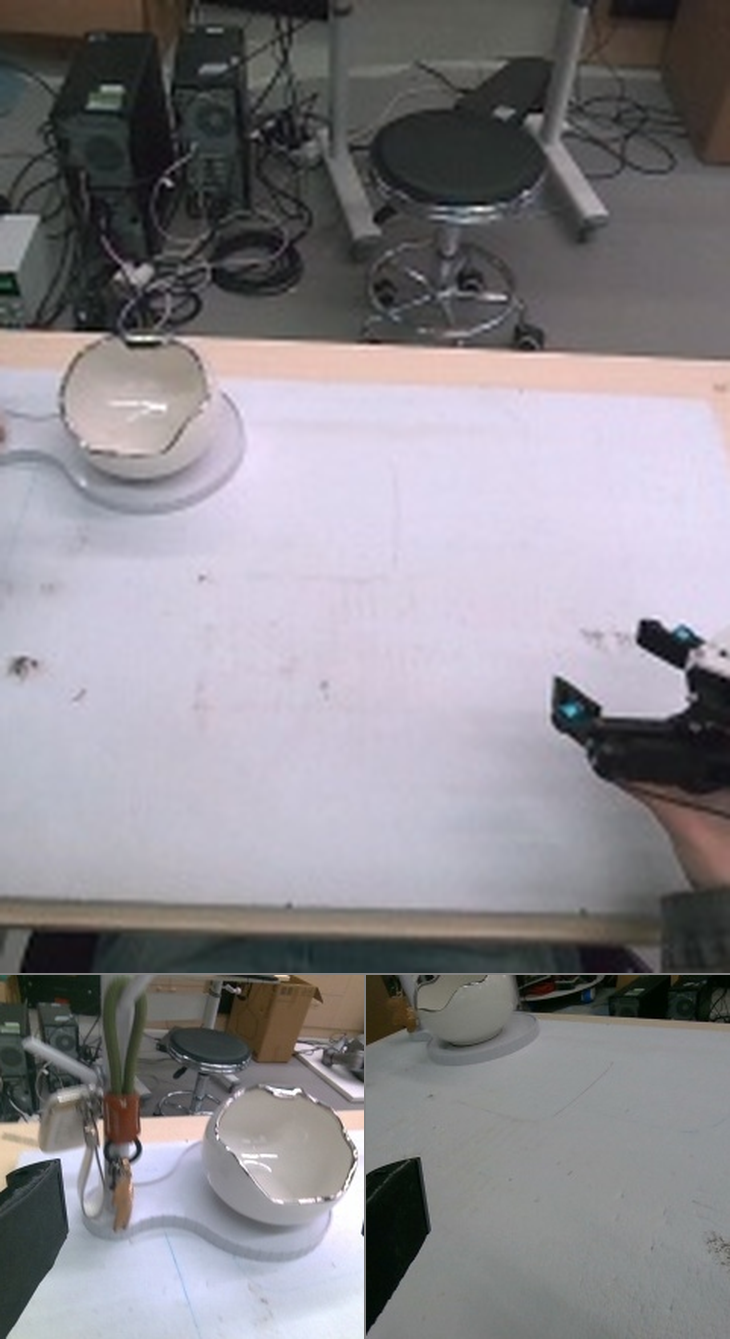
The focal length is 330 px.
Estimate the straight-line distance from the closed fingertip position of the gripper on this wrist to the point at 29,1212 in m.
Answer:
0.060

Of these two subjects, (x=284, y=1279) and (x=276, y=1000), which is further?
(x=276, y=1000)

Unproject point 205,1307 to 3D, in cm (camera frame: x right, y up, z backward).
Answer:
(1.8, -11.5, -25.0)

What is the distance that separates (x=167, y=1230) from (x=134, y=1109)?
13.3cm

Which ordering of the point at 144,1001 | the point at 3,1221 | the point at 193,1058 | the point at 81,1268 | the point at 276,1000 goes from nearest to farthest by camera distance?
1. the point at 3,1221
2. the point at 144,1001
3. the point at 81,1268
4. the point at 193,1058
5. the point at 276,1000

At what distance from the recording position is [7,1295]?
63 mm

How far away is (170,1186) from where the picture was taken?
0.326 m

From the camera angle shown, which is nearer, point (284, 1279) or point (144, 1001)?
point (144, 1001)

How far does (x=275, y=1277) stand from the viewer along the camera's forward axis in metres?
0.281

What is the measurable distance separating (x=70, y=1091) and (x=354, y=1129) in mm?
453

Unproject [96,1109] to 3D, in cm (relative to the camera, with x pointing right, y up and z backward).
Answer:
(-5.7, 3.2, -21.8)

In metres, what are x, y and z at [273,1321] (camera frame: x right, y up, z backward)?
(0.070, -0.126, -0.250)

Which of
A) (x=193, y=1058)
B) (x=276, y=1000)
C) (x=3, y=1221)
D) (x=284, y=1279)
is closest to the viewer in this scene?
(x=3, y=1221)

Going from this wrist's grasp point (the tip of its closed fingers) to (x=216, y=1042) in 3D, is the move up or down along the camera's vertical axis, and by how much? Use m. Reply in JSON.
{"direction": "up", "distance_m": 0.447}

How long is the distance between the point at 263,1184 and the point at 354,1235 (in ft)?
0.348

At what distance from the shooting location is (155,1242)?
289 millimetres

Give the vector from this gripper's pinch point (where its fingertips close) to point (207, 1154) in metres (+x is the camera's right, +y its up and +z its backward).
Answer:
(0.011, 0.008, -0.174)

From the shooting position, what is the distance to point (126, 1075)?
0.201 m

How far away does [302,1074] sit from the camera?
229.3 centimetres

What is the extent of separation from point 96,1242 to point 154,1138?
0.587ft

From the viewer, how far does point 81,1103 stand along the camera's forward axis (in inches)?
8.48

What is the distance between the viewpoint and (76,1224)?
11.42 inches

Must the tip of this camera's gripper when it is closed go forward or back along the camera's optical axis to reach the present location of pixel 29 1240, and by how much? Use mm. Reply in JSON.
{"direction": "back", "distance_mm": 40}

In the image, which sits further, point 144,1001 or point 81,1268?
point 81,1268

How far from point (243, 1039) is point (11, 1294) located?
2.578m

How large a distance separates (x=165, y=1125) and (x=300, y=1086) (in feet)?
6.208

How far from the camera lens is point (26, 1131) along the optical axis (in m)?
0.405
